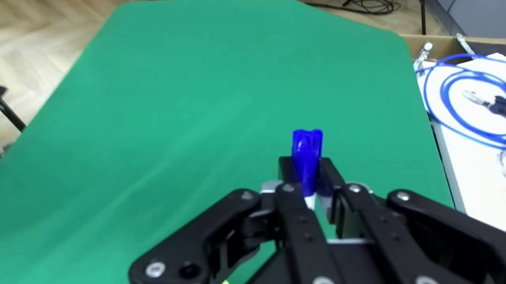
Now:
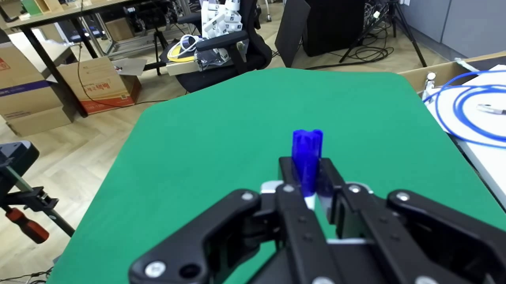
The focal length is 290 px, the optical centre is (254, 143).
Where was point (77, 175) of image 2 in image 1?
[35, 61]
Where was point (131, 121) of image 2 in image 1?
[103, 13]
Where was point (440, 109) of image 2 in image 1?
[428, 85]
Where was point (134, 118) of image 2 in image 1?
[107, 10]
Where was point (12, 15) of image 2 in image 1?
out of view
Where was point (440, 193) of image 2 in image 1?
[403, 169]
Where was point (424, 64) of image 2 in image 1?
[424, 31]
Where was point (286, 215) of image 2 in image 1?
on the gripper
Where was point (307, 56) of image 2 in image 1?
out of view
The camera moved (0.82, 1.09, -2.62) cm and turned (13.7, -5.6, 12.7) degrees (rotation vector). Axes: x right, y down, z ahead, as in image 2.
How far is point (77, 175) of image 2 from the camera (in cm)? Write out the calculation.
In image 1: (35, 61)
Lens distortion: small
Without the rotation = (35, 61) rotated by (-13.7, 5.6, -12.7) degrees = (76, 177)
Shift in y = 177 - 175 = 2 px, too small to triangulate
Estimated depth ≈ 191.6 cm
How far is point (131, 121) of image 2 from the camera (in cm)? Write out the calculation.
In image 1: (103, 13)
Lens distortion: small
Without the rotation = (103, 13) rotated by (-13.7, 5.6, -12.7) degrees = (130, 122)
Shift in x = 130 - 131 = -1 px, too small to triangulate
Estimated depth ≈ 231.4 cm
